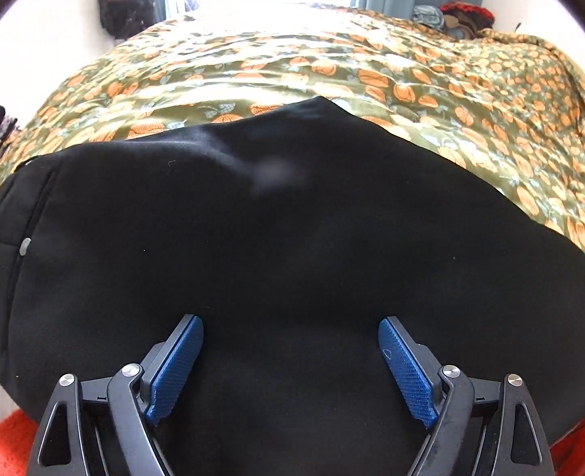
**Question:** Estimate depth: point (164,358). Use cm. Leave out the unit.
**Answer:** 7.4

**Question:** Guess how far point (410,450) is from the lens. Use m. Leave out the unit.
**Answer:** 0.071

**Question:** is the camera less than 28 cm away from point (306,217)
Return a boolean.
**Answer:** True

